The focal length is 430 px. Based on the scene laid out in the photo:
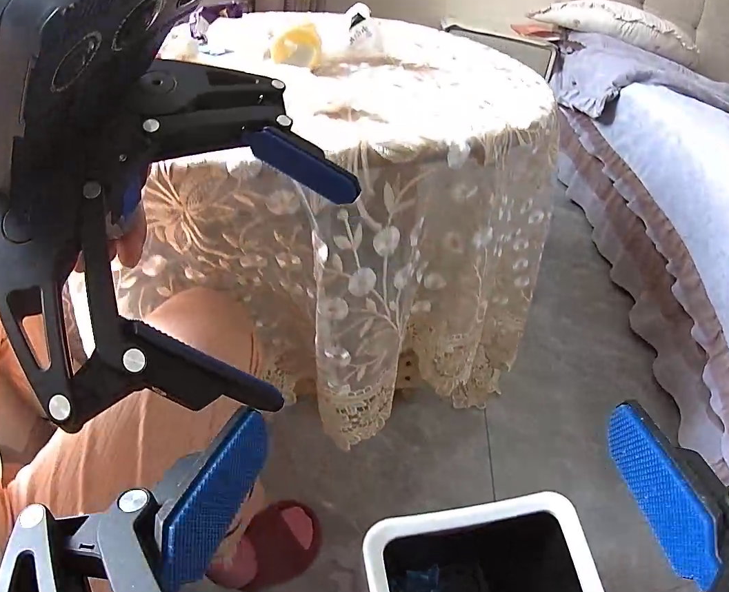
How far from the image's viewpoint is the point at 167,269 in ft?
1.122

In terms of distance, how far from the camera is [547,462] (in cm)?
66.1

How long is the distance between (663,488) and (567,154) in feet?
5.005

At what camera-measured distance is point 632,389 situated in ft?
2.517

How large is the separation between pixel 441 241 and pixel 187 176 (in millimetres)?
217

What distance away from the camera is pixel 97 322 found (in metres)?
0.107

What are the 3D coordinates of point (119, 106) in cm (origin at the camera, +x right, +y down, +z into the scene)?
(-9.5, -6.9, 12.9)

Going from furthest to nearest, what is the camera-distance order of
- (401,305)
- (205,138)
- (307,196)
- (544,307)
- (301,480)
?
(544,307), (301,480), (401,305), (307,196), (205,138)

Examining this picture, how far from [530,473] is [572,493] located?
0.280 ft

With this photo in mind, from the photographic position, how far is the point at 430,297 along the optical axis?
425 millimetres

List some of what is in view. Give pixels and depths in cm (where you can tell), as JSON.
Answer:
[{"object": "bin", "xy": [474, 519], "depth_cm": 33.3}, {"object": "lace cloth", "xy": [411, 116]}, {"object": "blue wrapper", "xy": [416, 590], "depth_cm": 46.4}, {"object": "white bag", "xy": [364, 34], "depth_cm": 43.2}]

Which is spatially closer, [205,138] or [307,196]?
[205,138]

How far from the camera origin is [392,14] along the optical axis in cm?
165.8

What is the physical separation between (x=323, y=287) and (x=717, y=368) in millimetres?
662

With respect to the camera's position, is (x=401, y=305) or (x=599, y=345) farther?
(x=599, y=345)

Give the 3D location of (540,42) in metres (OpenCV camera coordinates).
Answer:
(0.679, -1.055, 1.410)

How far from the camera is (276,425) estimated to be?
703 millimetres

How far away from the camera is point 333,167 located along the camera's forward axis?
0.182 metres
